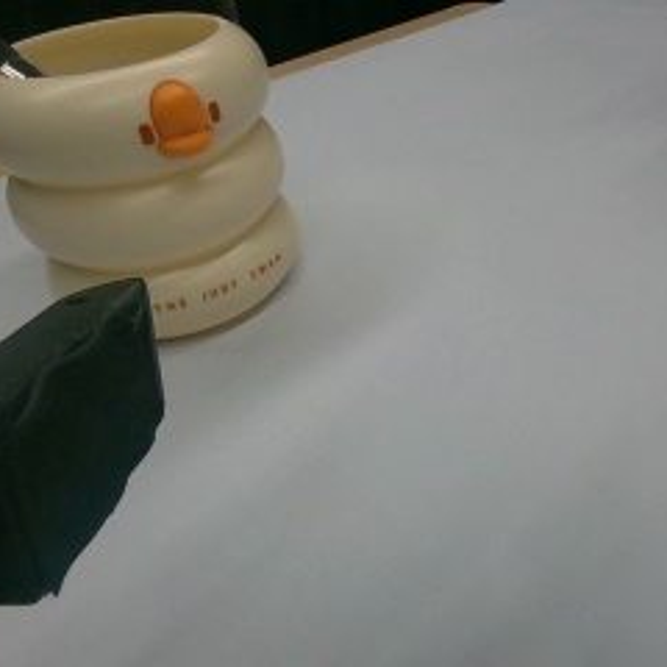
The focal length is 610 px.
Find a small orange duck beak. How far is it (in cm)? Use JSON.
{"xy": [179, 112], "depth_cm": 18.3}
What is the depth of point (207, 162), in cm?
20.2
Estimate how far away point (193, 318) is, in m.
0.224
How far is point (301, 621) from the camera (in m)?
0.147
